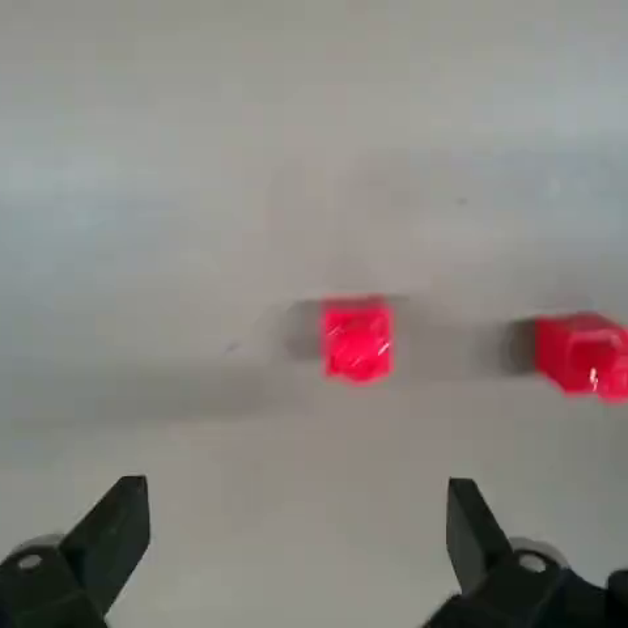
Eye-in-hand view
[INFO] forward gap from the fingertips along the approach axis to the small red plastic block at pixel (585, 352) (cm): 9.7
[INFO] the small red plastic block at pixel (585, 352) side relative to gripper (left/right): right
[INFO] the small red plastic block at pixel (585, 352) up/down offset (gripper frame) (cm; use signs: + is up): +2.3
